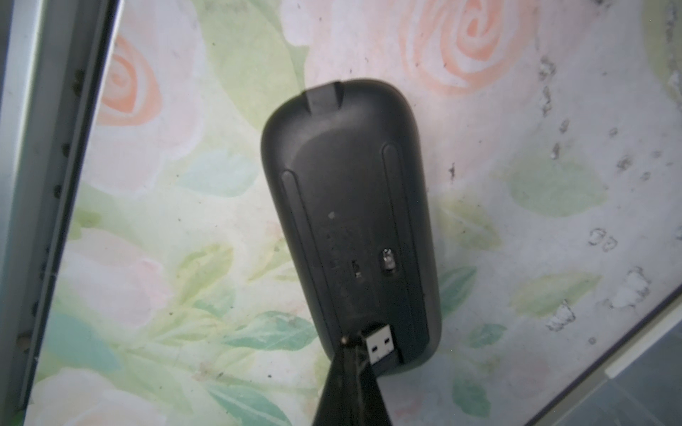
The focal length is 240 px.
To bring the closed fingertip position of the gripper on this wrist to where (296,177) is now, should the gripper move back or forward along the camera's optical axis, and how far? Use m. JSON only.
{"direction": "back", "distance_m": 0.019}

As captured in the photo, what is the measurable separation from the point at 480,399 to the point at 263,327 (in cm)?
13.1

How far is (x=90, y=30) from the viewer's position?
0.088 m

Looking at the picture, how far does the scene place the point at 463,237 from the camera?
11.2 centimetres

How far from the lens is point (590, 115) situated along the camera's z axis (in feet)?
0.322

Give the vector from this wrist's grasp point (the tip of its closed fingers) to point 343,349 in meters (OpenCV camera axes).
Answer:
(-0.001, -0.004, -0.003)

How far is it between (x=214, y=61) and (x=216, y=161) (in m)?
0.035

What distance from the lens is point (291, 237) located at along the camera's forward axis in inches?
3.31

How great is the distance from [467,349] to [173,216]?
0.526 feet

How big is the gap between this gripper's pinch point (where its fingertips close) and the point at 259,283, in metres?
0.052

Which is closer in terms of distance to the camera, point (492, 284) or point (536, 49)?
point (536, 49)

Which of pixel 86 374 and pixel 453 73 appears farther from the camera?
pixel 86 374

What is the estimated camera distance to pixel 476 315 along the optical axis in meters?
0.124

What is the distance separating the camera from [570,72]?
0.094 m

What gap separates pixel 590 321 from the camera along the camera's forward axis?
12.6cm

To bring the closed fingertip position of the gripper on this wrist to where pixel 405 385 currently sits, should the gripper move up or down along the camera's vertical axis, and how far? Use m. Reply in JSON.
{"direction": "down", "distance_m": 0.037}

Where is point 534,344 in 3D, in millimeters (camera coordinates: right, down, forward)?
(103, 62, 130)

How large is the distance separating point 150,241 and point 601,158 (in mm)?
203

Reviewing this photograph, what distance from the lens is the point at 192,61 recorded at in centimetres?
9.1

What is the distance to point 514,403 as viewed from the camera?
14.2cm

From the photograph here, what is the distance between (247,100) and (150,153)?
0.047 metres

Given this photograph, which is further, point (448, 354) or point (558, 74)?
point (448, 354)

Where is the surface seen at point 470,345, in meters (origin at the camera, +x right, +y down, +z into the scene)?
(0.068, 0.063, 0.129)

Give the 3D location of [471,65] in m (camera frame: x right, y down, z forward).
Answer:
(0.049, -0.056, 0.092)

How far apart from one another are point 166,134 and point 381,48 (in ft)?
0.300
